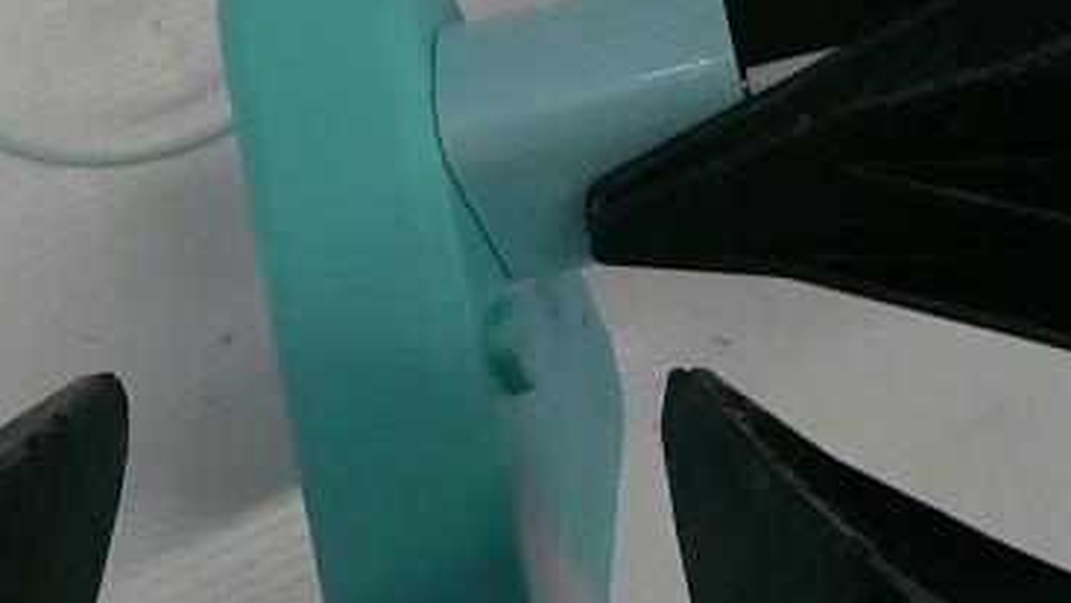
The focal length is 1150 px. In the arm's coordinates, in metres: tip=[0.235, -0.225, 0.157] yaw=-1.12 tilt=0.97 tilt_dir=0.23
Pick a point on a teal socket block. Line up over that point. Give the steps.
Teal socket block: pixel (452, 376)
Where the gripper would land: (375, 376)
Error right in the picture ≈ 0.010 m
Error up in the picture ≈ 0.001 m
Picture right, in the arm's axes = (cos(yaw), sin(yaw)) = (cos(-1.12), sin(-1.12)) = (0.436, -0.900)
Picture up, in the arm's axes = (-sin(yaw), cos(yaw)) = (0.900, 0.436)
Move = error right * picture right + error up * picture up = 0.010 * (0.436, -0.900) + 0.001 * (0.900, 0.436) = (0.005, -0.009) m
Goal = tip + move = (0.235, -0.225) + (0.005, -0.009) = (0.240, -0.234) m
Distance to move = sqrt(0.005^2 + (-0.009)^2) = 0.010 m
Lined up already (within 0.02 m)? 0.010 < 0.02, so yes
